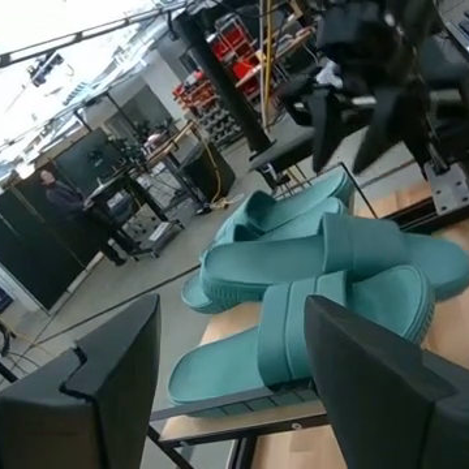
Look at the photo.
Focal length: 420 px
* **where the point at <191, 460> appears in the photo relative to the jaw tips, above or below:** below
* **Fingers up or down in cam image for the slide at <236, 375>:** down
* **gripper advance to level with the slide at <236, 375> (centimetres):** 22.0
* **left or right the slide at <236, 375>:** right
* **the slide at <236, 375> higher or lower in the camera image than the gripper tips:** lower
